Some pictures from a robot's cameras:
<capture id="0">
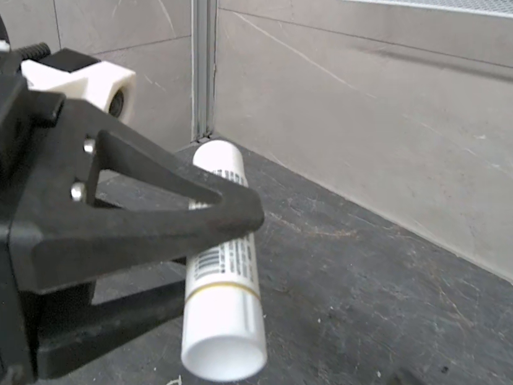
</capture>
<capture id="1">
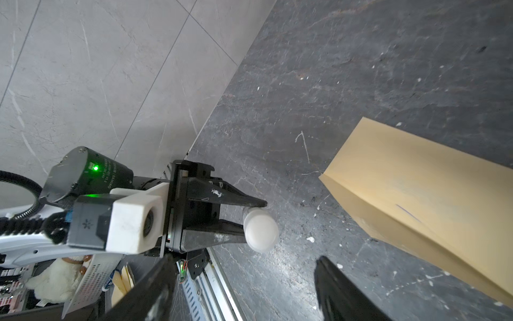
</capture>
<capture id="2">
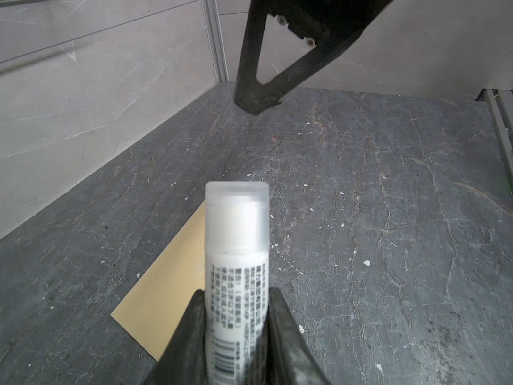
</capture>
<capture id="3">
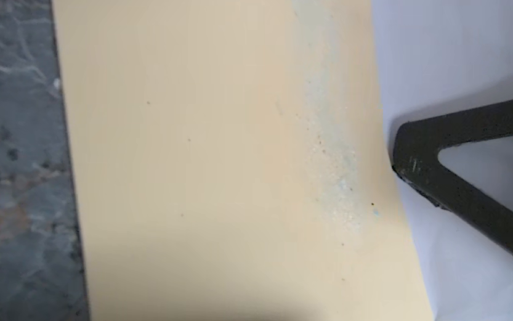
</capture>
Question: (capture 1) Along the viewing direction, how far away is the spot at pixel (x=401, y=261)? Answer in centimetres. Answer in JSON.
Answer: {"value_cm": 23.0}

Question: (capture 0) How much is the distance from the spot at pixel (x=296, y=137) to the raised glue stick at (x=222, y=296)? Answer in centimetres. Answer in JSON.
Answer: {"value_cm": 62.4}

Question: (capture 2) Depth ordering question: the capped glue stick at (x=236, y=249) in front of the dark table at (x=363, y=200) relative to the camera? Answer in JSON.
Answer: {"value": true}

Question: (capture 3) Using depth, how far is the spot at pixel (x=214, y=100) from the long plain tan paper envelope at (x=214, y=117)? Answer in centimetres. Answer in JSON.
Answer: {"value_cm": 0.4}

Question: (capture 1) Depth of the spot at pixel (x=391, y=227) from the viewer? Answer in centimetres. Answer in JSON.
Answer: {"value_cm": 24.4}

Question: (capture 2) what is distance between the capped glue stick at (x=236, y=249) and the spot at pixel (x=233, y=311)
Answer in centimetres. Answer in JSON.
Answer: {"value_cm": 2.0}

